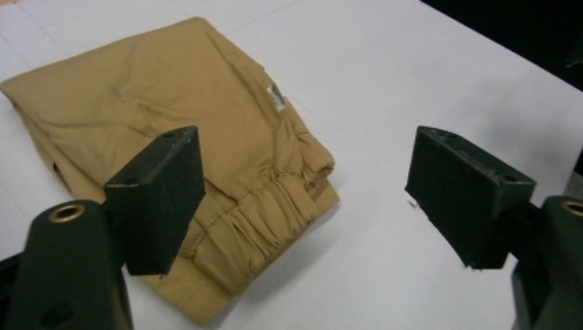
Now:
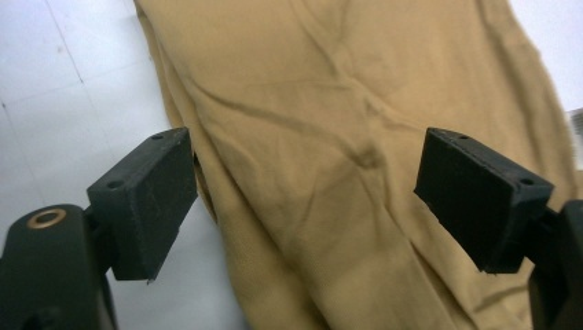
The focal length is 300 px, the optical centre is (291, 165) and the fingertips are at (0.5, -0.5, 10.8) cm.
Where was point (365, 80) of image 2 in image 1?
[146, 98]
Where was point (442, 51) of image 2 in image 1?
[204, 79]
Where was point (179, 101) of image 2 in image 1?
[40, 138]
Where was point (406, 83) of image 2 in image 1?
[180, 97]
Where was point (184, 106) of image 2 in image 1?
[43, 138]
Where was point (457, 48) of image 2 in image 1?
[213, 76]
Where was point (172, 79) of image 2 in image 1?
[34, 128]
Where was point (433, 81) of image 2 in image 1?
[200, 94]
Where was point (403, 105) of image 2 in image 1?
[182, 108]
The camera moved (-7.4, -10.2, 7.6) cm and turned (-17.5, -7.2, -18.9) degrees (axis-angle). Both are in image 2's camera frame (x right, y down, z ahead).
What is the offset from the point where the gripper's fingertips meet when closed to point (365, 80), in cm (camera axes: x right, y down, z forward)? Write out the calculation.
Same point in image 1: (146, 98)
Lens distortion: small
Without the rotation = (146, 98) rotated by (17.5, 7.2, 18.9) degrees = (220, -45)
Disparity in x = 220 − 365 = -145 px
Pixels from centre = 220 − 291 = -71 px
Depth = (focal length × move right − pixels from centre × move ahead) / disparity = (300 × (-7.4) − (-71) × 7.6) / (-145) = (-2220 − (-539.6)) / (-145) = -1680.4 / (-145) = 11.6 cm
Right of the camera = (x − centre x) × depth / focal length = (365 − 291) × 11.6 / 300 = 2.9 cm
Down from the camera = (y − centre y) × depth / focal length = (80 − 165) × 11.6 / 300 = -3.3 cm
From the fingertips = (right, down, depth) − fingertips = (2.9, -3.3, 11.6) − (0.5, -0.5, 10.8) = (2.4, -2.8, 0.8) cm
Between the fingers? no
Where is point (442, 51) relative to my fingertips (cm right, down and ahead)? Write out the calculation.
Same point in image 1: (204, 79)
Lens distortion: small
Without the rotation = (204, 79) rotated by (17.5, 7.2, 18.9) degrees = (286, -51)
Disparity in x = 286 − 442 = -156 px
Pixels from centre = 286 − 291 = -5 px
Depth = (focal length × move right − pixels from centre × move ahead) / disparity = (300 × (-7.4) − (-5) × 7.6) / (-156) = (-2220 − (-38)) / (-156) = -2182 / (-156) = 14.0 cm
Right of the camera = (x − centre x) × depth / focal length = (442 − 291) × 14.0 / 300 = 7.0 cm
Down from the camera = (y − centre y) × depth / focal length = (51 − 165) × 14.0 / 300 = -5.3 cm
From the fingertips = (right, down, depth) − fingertips = (7.0, -5.3, 14.0) − (0.5, -0.5, 10.8) = (6.5, -4.8, 3.2) cm
Between the fingers? no
